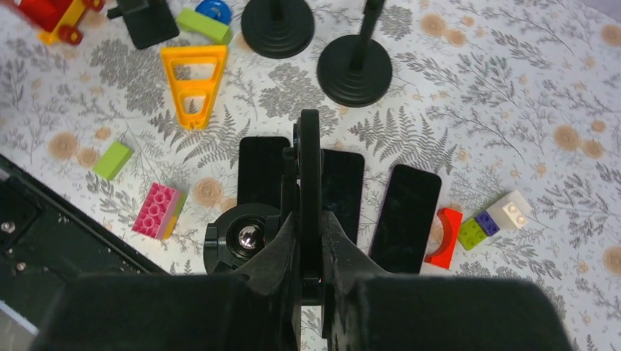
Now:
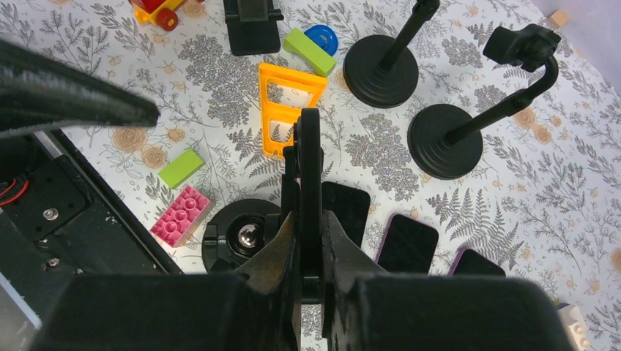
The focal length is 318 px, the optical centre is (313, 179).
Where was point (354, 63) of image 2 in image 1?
[250, 24]
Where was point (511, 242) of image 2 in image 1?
[444, 148]
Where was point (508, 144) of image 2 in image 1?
[422, 56]
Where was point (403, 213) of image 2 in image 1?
[327, 148]
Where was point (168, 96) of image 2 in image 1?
[88, 102]
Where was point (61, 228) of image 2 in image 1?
[22, 237]
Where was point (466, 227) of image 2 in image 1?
[394, 145]
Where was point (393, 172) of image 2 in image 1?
hidden
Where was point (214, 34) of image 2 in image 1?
[117, 36]
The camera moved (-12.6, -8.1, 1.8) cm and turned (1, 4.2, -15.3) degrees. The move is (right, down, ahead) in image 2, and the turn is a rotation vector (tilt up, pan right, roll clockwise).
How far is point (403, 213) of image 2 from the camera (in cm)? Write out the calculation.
In image 1: (327, 148)
Lens distortion: small
Corrected for the turn = (327, 148) rotated by (-1, -4.2, 15.3) degrees = (311, 155)
Shift in x = 311 − 403 = -92 px
Pixels from centre = 311 − 313 = -2 px
Depth = (focal length × move right − pixels from centre × move ahead) ÷ shift = (318 × (-12.6) − (-2) × 1.8) ÷ (-92) = (-4006.8 − (-3.6)) ÷ (-92) = -4003.2 ÷ (-92) = 43.5 cm
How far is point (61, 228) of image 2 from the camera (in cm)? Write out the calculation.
In image 1: (22, 237)
Lens distortion: small
Corrected for the turn = (22, 237) rotated by (-1, -4.2, 15.3) degrees = (-31, 159)
Shift in x = -31 − 61 = -92 px
Pixels from centre = -31 − 313 = -344 px
Depth = (focal length × move right − pixels from centre × move ahead) ÷ shift = (318 × (-12.6) − (-344) × 1.8) ÷ (-92) = (-4006.8 − (-619.2)) ÷ (-92) = -3387.6 ÷ (-92) = 36.8 cm
